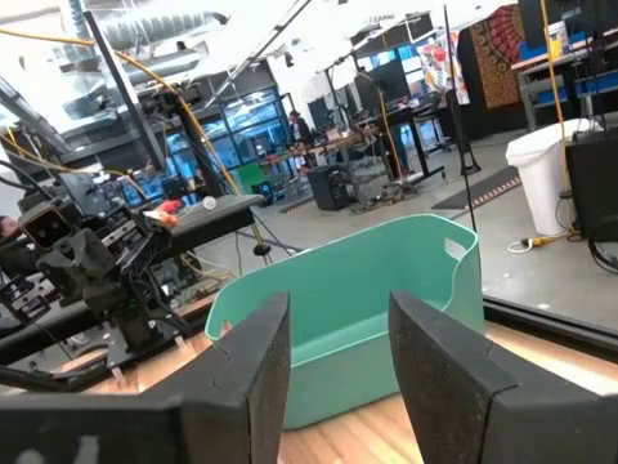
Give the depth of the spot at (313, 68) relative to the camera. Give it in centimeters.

488.5 centimeters

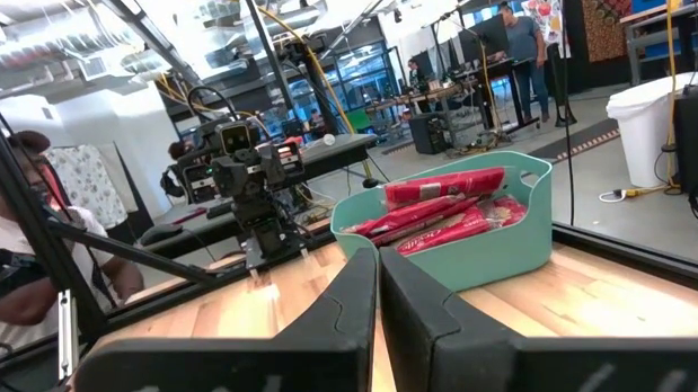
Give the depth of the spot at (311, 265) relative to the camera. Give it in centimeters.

68.2 centimeters

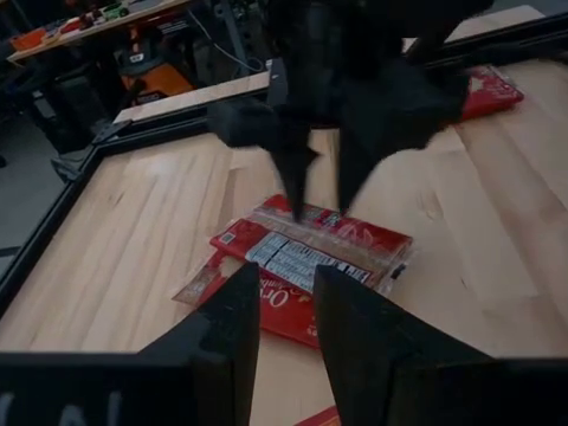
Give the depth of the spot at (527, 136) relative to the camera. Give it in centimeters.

42.8 centimeters

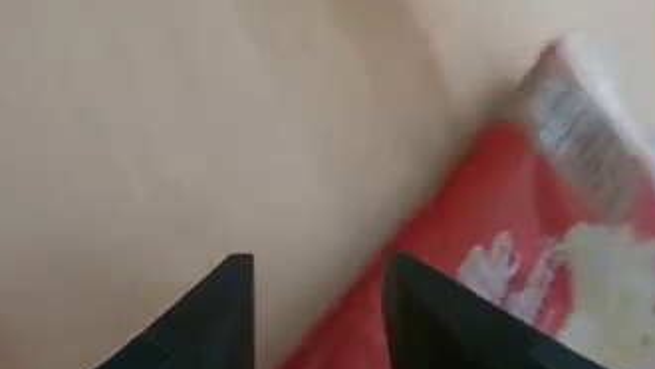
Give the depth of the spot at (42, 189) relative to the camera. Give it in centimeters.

13.3 centimeters

